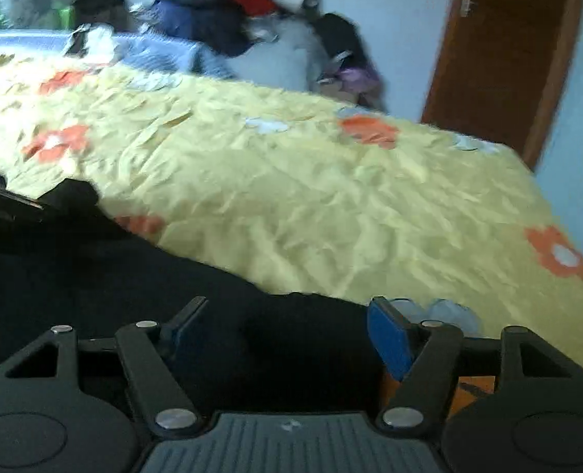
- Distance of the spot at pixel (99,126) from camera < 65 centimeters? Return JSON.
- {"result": true}
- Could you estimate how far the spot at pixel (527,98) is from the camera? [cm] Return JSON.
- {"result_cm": 194}
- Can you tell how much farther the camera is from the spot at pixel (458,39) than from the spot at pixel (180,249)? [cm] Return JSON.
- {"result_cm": 163}
